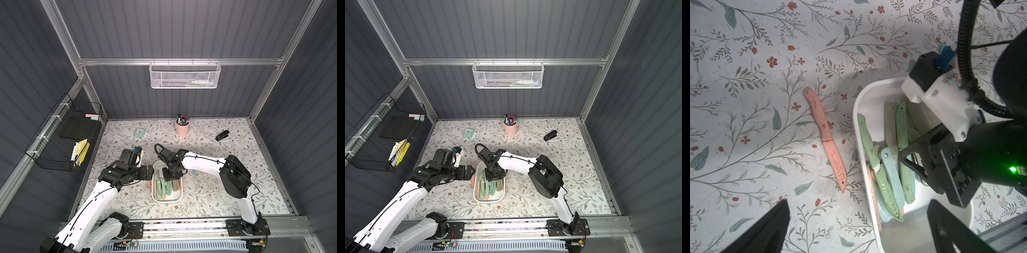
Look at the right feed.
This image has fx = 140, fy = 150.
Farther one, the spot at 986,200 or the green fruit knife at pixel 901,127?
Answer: The farther one is the spot at 986,200.
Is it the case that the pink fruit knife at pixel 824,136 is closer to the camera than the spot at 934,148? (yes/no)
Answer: No.
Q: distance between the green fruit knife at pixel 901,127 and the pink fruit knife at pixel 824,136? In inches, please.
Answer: Roughly 5.5in in a straight line.
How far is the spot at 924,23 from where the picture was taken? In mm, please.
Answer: About 316mm.
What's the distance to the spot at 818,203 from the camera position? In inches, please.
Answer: That's 9.0in.
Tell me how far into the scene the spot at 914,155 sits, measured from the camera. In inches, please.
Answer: Depth: 8.9in.
